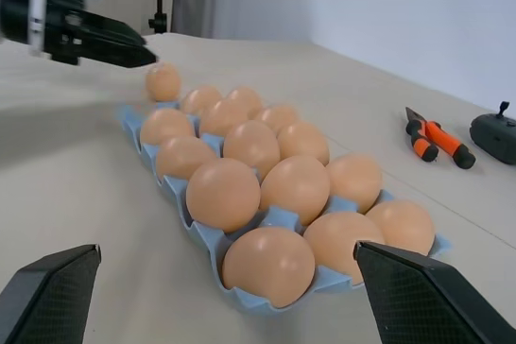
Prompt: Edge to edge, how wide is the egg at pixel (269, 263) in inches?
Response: roughly 1.7 inches

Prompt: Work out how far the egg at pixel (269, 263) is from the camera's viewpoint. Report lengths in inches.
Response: Looks like 7.0 inches.

